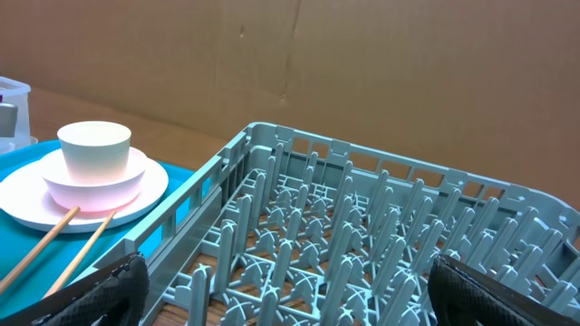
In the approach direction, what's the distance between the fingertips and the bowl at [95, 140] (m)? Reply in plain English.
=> Along where the gripper points, the separation between its tips and the bowl at [95, 140] is 0.246 m.
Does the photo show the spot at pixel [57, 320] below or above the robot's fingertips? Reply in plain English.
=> The spot at pixel [57, 320] appears below the robot's fingertips in the photo.
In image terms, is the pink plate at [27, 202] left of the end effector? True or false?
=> true
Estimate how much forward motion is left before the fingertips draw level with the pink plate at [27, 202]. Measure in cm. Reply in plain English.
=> The along-axis distance from the fingertips to the pink plate at [27, 202] works out to 21.2 cm.
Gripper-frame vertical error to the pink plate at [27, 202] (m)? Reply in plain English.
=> The gripper's vertical error to the pink plate at [27, 202], expressed in its own frame, is 0.111 m down.
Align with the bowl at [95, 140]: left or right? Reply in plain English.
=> Compared with the jaws, the bowl at [95, 140] is off to the left.
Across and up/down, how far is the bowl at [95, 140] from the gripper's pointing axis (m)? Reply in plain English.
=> To line the gripper up with the bowl at [95, 140] in its own frame, it should move 0.225 m left and 0.048 m down.
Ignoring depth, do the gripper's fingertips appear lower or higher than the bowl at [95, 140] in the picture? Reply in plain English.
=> In the picture, the gripper's fingertips appear lower than the bowl at [95, 140].
